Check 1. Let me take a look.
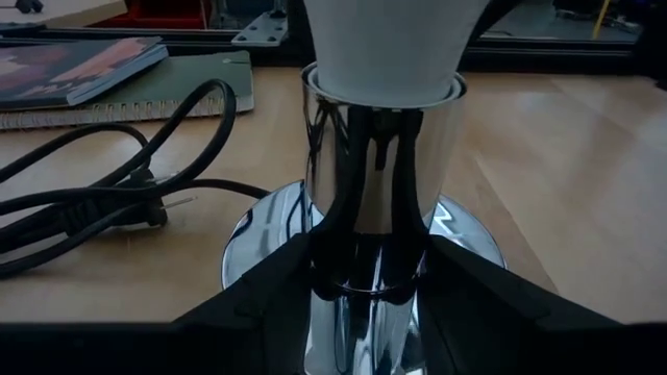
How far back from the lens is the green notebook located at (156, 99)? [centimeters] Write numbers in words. Thirty centimetres
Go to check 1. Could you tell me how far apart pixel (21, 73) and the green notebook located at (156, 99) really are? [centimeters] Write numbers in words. Fourteen centimetres
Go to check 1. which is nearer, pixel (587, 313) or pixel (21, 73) Pixel (587, 313)
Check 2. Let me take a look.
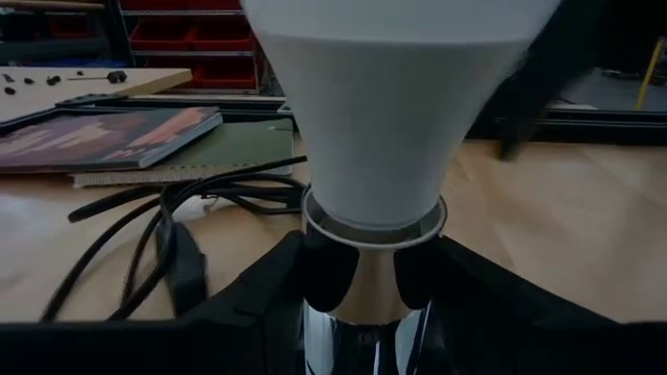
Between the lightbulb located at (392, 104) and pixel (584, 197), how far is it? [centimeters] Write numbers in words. Twenty-six centimetres
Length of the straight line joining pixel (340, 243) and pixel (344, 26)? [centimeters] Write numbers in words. Four centimetres
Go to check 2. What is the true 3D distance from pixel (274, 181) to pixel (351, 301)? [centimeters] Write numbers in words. Nineteen centimetres
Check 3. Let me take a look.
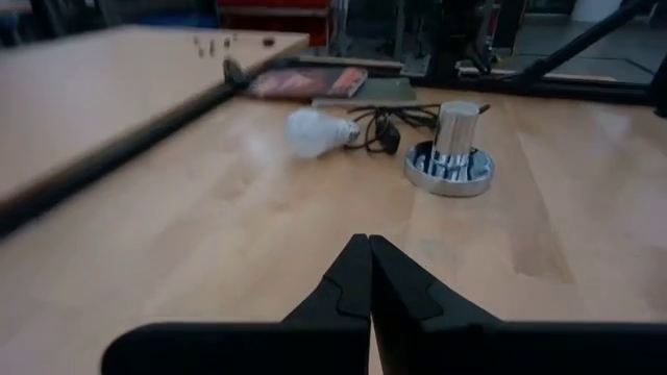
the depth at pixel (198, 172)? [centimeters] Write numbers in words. Thirty-seven centimetres
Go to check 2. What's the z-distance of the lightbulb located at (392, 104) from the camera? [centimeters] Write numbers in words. Six centimetres
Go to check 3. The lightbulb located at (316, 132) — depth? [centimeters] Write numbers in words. Forty-one centimetres
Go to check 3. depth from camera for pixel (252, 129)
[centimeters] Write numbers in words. Forty-seven centimetres
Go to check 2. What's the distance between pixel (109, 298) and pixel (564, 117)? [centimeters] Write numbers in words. Forty-five centimetres
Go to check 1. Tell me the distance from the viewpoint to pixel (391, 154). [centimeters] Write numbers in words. Eight centimetres
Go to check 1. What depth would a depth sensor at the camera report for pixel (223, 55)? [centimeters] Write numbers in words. Forty centimetres
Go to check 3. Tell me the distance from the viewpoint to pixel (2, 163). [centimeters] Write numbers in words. Thirty-five centimetres
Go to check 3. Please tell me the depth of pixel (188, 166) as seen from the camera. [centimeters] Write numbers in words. Thirty-eight centimetres
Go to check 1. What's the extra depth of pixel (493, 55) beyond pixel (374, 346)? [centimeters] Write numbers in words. Thirty-two centimetres
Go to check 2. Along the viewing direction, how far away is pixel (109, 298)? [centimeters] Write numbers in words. Sixteen centimetres
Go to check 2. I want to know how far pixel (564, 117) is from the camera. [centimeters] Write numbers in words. Thirty-eight centimetres
